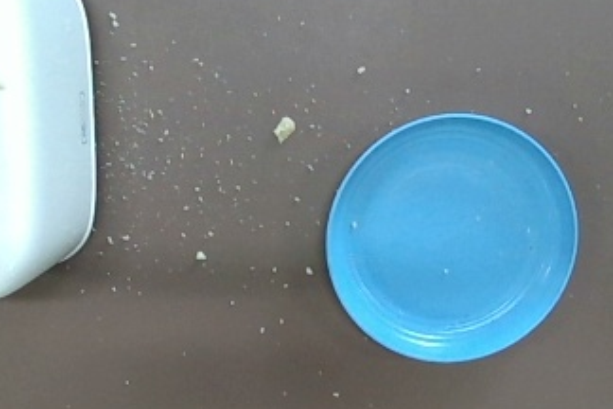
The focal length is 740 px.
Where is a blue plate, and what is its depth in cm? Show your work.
Pixel: (451, 226)
Endpoints: (328, 237), (576, 237)
Apparent size = 576 - 328 = 248 px
True size ≈ 19.6 cm
Distance from the camera = focal length · true size / apparent size = 740 · 19.6 / 248 = 58.5 cm
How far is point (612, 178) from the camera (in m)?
0.590
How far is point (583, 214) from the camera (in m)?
0.595
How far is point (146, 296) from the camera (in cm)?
60.3
